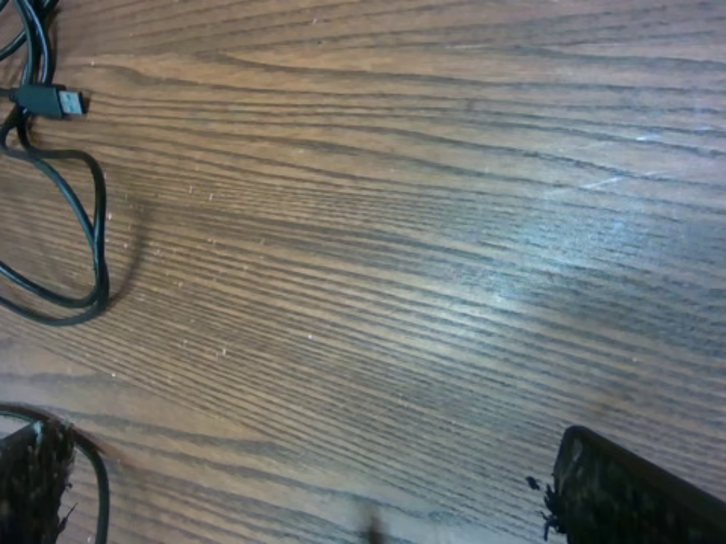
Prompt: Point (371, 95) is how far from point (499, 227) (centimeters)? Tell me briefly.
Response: Straight-line distance, point (499, 227) to point (371, 95): 7.3 centimeters.

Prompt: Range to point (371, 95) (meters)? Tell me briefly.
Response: Point (371, 95) is at a depth of 0.194 meters.

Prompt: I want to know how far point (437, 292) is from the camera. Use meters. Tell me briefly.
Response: Looking through the camera, point (437, 292) is about 0.180 meters away.

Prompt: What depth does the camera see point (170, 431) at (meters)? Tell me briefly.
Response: Point (170, 431) appears at a camera distance of 0.218 meters.

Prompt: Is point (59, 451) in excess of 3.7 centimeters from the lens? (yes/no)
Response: yes

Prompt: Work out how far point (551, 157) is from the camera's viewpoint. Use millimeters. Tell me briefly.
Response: The z-distance from the camera to point (551, 157) is 170 millimeters.

